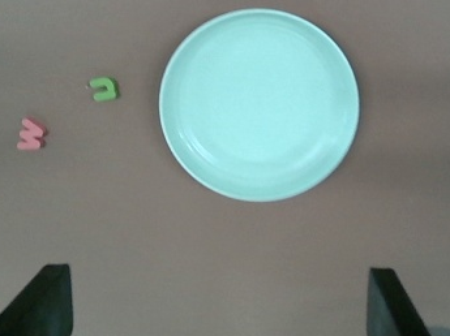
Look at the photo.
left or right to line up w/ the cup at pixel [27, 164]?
Can't see any cup
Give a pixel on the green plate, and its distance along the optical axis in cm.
[257, 104], 52.1 centimeters
